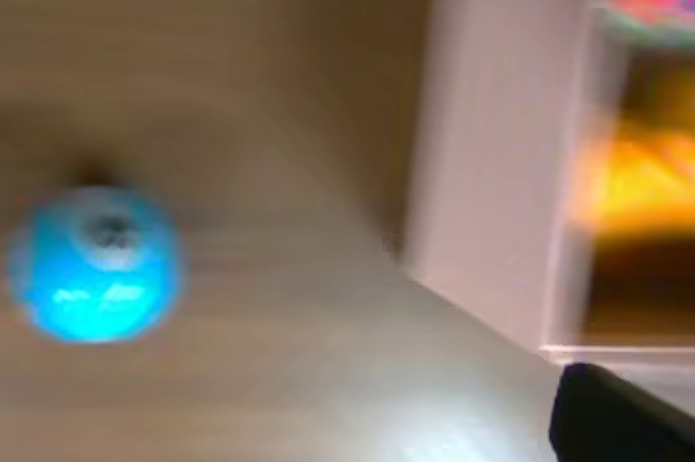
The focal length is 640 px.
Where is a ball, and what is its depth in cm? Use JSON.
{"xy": [99, 260], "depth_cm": 22.2}
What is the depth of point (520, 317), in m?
0.220
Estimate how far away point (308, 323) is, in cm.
30.3
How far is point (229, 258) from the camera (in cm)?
29.2
